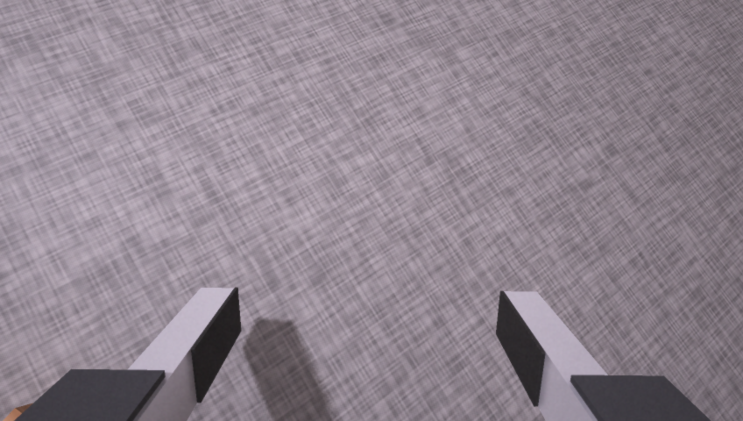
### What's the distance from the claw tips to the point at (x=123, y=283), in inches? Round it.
The distance from the fingertips to the point at (x=123, y=283) is 4 in.

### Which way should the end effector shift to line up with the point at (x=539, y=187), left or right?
From the hand's current position, the point at (x=539, y=187) is to the right.

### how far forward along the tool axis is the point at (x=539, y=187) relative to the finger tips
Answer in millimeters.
Along where the gripper points, the separation between its tips and the point at (x=539, y=187) is 75 mm.

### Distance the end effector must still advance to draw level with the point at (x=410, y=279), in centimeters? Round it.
The point at (x=410, y=279) lies ahead of the gripper tips, along the gripper axis, by 4 cm.

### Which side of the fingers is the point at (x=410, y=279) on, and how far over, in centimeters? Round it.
The side-to-side move that centers the gripper on the point at (x=410, y=279) is 2 cm to the right.

